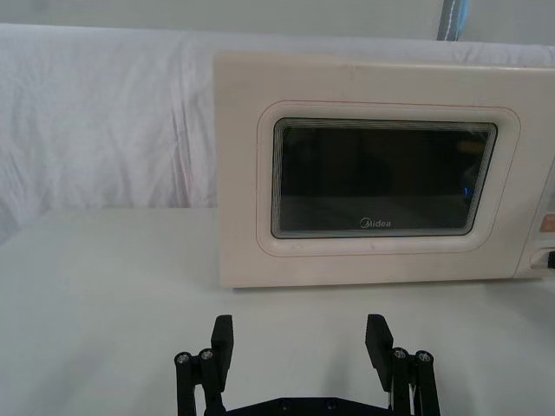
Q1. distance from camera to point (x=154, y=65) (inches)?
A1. 23.9 in.

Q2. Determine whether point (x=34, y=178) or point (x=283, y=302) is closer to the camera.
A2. Point (x=283, y=302).

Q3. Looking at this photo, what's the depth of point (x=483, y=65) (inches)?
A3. 12.5 in.

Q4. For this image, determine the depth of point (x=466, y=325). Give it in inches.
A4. 14.1 in.

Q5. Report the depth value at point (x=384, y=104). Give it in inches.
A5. 12.5 in.

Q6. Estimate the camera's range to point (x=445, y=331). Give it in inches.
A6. 13.7 in.

